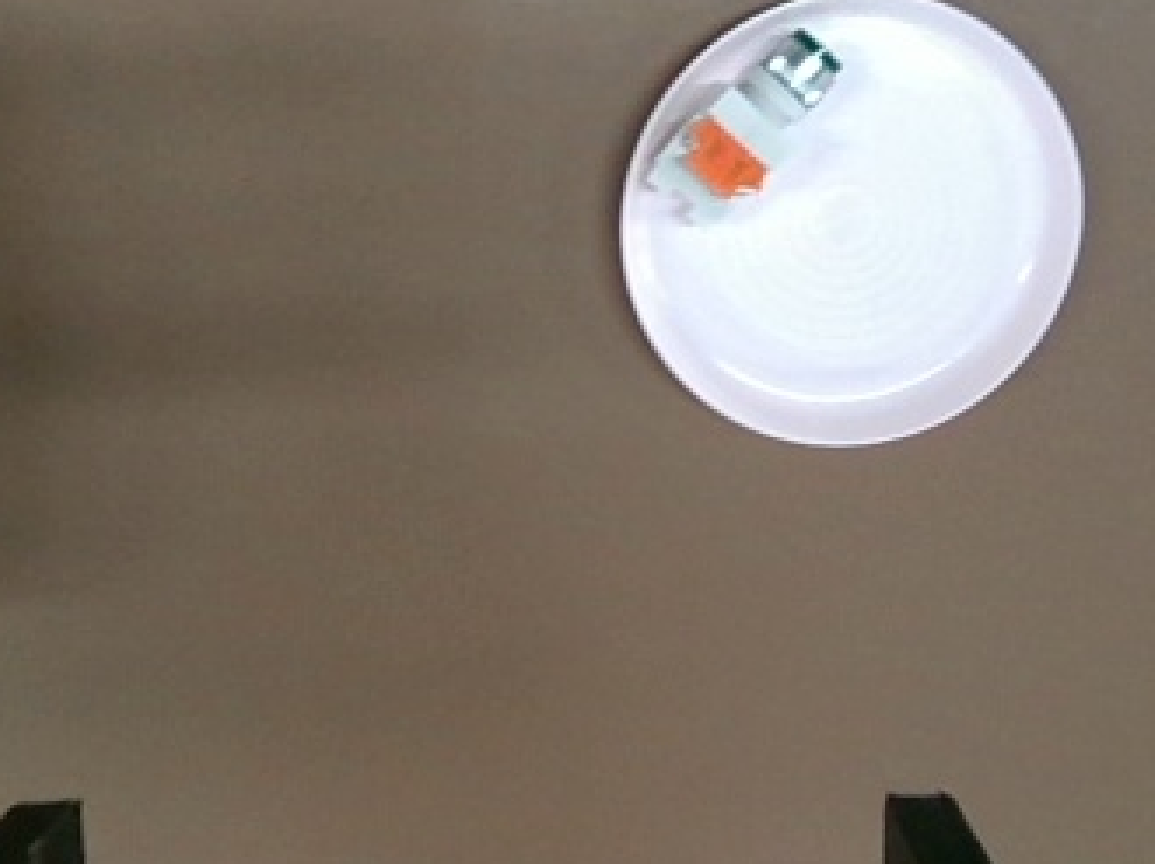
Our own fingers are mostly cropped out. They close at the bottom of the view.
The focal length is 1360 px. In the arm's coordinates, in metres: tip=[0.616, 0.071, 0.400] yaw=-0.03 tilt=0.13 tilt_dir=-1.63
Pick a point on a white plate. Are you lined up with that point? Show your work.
White plate: at (866, 299)
Where the gripper would land: (541, 235)
Offset right in the picture ≈ 0.134 m
Offset up in the picture ≈ -0.028 m
Picture right, in the arm's axes = (cos(yaw), sin(yaw)) = (cos(-0.03), sin(-0.03)) = (1.000, -0.030)
Picture up, in the arm's axes = (-sin(yaw), cos(yaw)) = (0.030, 1.000)
Move = offset right × picture right + offset up × picture up = 0.134 × (1.000, -0.030) + (-0.028) × (0.030, 1.000) = (0.133, -0.032) m
New position = tip + move = (0.616, 0.071) + (0.133, -0.032) = (0.749, 0.039) m
Distance to move = √(0.133² + (-0.032)²) = 0.137 m
Lined up (within 0.02 m)? 0.137 ≥ 0.02, so no
